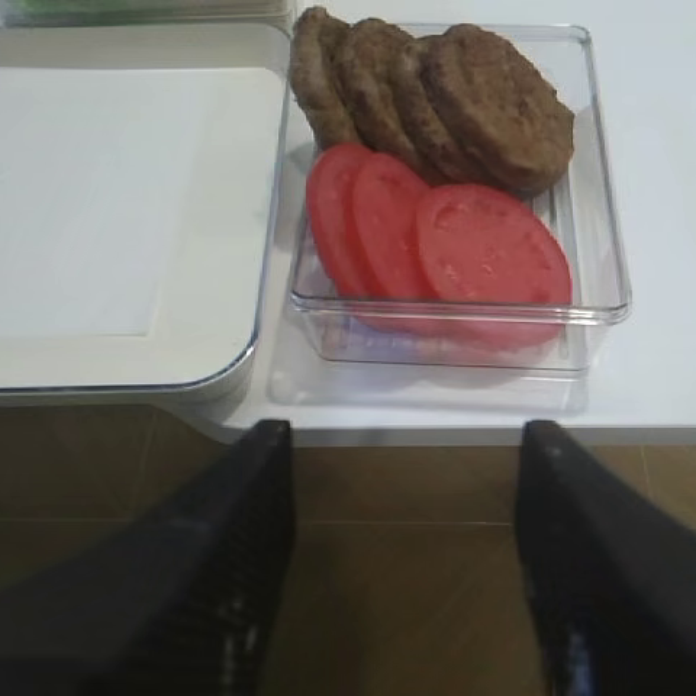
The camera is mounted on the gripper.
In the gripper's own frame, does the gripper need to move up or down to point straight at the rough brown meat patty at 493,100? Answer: Up
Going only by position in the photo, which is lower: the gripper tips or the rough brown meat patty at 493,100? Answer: The gripper tips
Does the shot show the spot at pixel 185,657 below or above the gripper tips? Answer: Below
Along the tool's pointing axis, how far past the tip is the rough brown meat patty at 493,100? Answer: 9.9 inches
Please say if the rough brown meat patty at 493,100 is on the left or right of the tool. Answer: Right
